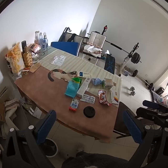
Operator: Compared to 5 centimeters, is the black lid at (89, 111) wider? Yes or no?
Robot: Yes
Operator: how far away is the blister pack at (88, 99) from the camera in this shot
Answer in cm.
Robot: 61.9 centimeters
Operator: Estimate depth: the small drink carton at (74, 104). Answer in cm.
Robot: 52.9 centimeters
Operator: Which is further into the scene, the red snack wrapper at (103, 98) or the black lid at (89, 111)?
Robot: The red snack wrapper
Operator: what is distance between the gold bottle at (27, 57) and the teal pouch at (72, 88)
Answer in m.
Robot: 0.525 meters
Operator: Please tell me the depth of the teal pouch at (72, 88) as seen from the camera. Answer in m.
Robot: 0.601 meters
